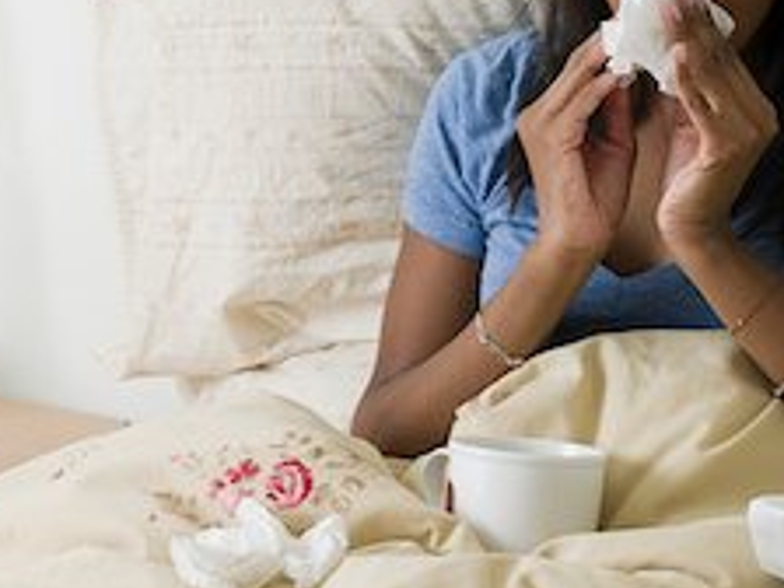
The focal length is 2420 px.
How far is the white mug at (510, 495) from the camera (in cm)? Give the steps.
Opposite edges: (418, 482), (604, 488)
Real size ≈ 11.8 cm
Apparent size = √((604 − 418)² + (488 − 482)²) = 186 px
Distance from the camera = focal length × real size ÷ apparent size = 2420 × 11.8 ÷ 186 = 153.5 cm
